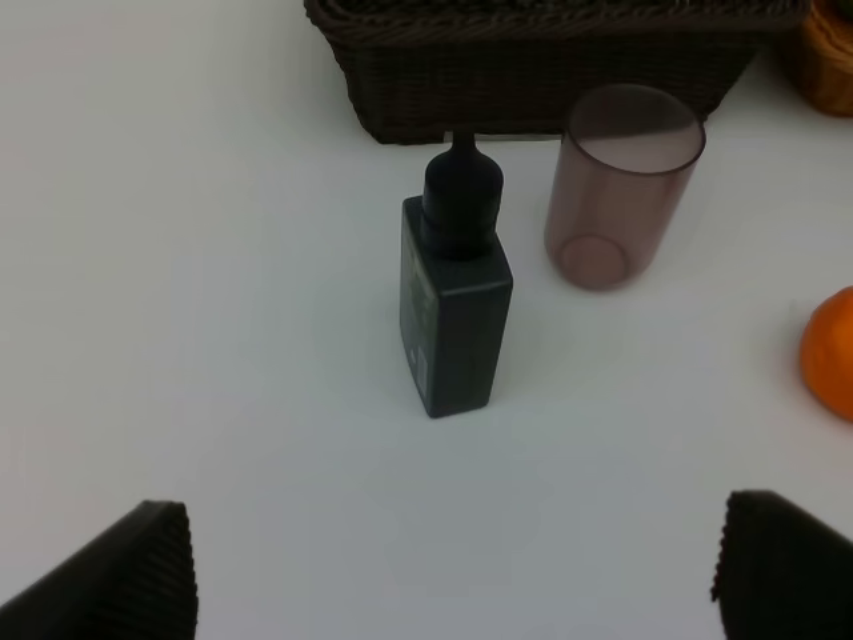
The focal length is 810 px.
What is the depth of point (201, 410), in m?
0.41
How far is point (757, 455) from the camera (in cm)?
40.9
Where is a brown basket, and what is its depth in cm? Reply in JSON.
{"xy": [433, 67], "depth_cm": 46.6}
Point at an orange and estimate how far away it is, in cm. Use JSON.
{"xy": [828, 336], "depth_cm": 40.4}
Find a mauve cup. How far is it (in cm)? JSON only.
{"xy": [632, 140], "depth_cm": 41.4}
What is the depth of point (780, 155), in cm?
54.6
